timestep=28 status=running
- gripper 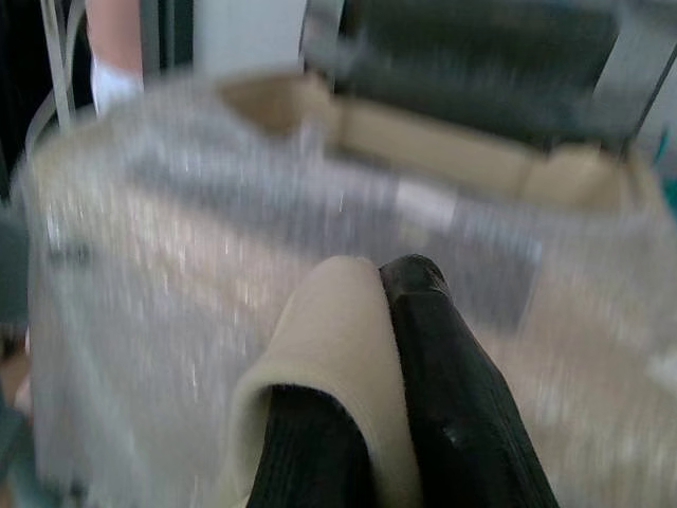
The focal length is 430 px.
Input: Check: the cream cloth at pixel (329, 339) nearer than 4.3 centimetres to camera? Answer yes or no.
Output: No.
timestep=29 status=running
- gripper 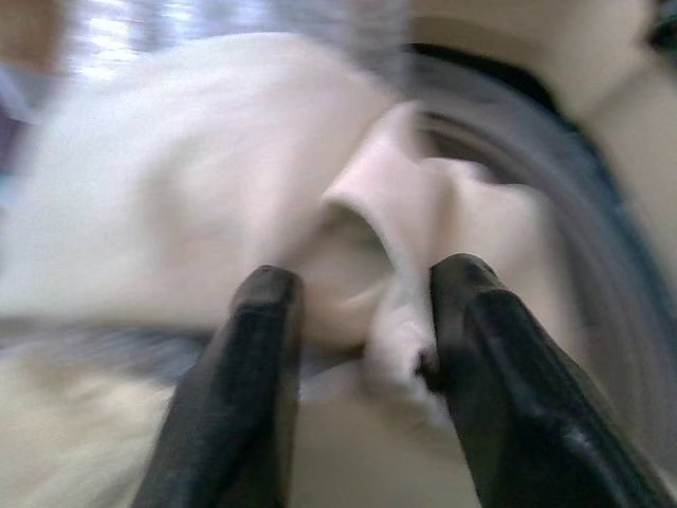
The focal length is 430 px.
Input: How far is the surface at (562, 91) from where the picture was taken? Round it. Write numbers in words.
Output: Thirty-eight centimetres.
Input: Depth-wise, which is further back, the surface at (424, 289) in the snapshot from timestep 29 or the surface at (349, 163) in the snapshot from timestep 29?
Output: The surface at (349, 163) in the snapshot from timestep 29.
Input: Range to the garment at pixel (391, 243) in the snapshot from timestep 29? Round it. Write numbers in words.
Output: Nine centimetres.
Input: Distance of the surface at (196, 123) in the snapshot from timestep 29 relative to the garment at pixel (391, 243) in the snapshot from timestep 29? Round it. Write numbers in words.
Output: Six centimetres.
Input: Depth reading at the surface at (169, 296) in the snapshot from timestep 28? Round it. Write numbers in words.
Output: Twenty-nine centimetres.
